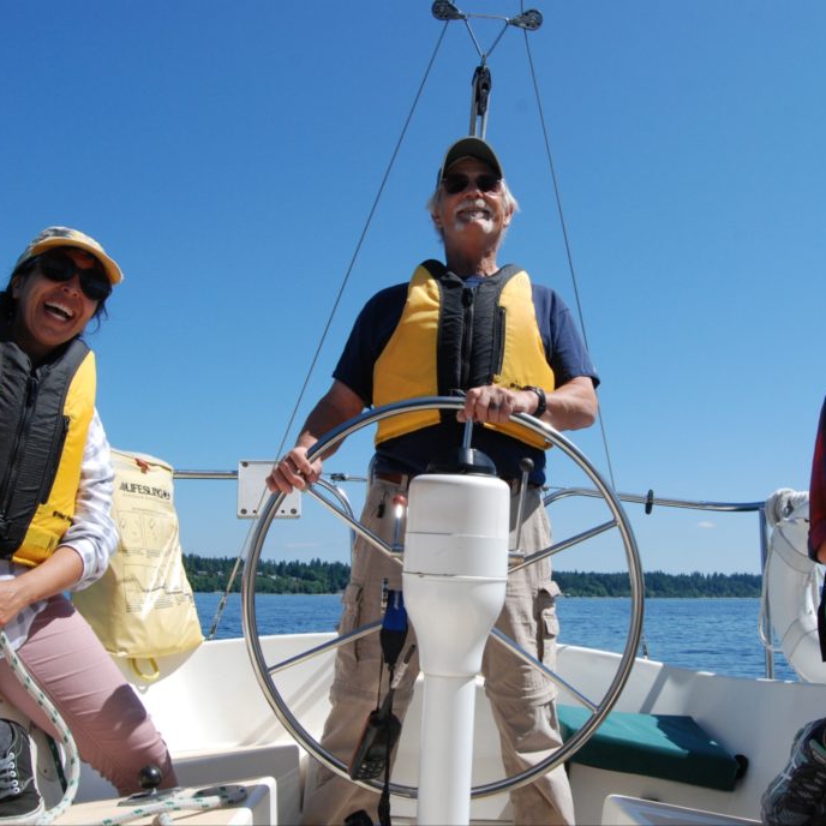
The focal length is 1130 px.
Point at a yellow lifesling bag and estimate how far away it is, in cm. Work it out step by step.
Location: (143, 572)
Opposite edges: (141, 454), (143, 680)
Span in pixels = sqrt((143 - 141)**2 + (680 - 454)**2) = 226 px
Real span ~ 53.2 cm
Distance from the camera = focal length * real span / span in pixels = 1130 * 53.2 / 226 = 266.0 cm
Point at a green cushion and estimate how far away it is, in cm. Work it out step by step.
Location: (652, 747)
Opposite edges: (558, 725), (743, 770)
Span in pixels = sqrt((743 - 558)**2 + (770 - 725)**2) = 190 px
Real span ~ 43.7 cm
Distance from the camera = focal length * real span / span in pixels = 1130 * 43.7 / 190 = 259.9 cm
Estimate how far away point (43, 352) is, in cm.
219.2
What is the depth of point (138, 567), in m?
2.606
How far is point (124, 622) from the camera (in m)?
2.569
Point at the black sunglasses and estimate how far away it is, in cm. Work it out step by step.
Location: (70, 269)
Opposite edges: (37, 259), (109, 291)
Span in pixels = sqrt((109 - 37)**2 + (291 - 259)**2) = 79 px
Real span ~ 14.7 cm
Distance from the camera = focal length * real span / span in pixels = 1130 * 14.7 / 79 = 210.3 cm
